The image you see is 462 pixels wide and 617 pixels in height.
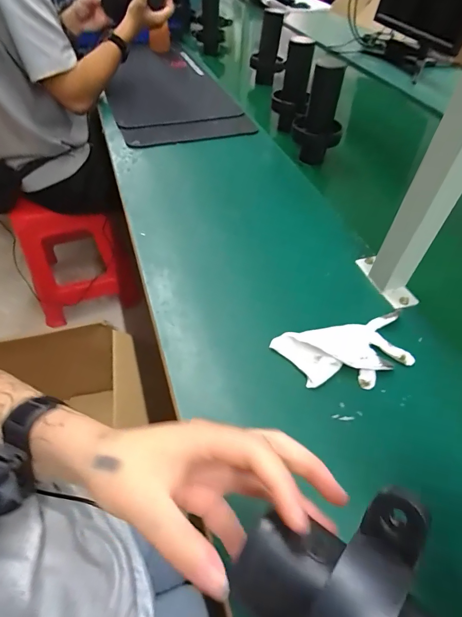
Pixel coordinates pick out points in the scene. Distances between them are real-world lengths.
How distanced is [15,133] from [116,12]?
0.383 meters

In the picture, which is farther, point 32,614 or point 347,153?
point 347,153

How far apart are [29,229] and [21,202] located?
86 mm

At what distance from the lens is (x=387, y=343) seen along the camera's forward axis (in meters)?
0.422

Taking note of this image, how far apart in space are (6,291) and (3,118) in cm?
80.4

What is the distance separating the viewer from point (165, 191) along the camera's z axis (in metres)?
0.751

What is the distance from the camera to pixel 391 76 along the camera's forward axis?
3.666 ft

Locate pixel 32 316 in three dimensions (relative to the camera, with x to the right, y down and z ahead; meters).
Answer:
(-0.776, 0.033, 1.368)

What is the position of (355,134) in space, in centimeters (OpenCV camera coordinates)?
(41.0, -57.0, 115.1)

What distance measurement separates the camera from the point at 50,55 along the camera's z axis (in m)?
0.718

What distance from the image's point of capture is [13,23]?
658mm

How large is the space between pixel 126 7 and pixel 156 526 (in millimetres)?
1050

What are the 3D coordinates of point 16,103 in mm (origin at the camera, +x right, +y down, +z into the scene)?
(-480, -458, 785)

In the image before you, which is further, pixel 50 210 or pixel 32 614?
pixel 50 210

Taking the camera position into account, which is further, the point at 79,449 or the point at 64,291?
the point at 64,291

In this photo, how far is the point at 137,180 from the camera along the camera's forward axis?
2.423ft

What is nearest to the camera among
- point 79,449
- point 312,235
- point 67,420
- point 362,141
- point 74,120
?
point 79,449

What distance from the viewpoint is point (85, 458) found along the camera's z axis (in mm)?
215

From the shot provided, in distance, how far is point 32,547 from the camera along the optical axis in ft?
0.864

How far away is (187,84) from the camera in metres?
1.016

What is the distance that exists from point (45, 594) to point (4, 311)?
1325 millimetres

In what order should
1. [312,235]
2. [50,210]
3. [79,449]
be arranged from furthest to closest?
[50,210], [312,235], [79,449]

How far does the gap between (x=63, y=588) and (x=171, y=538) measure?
0.592 ft
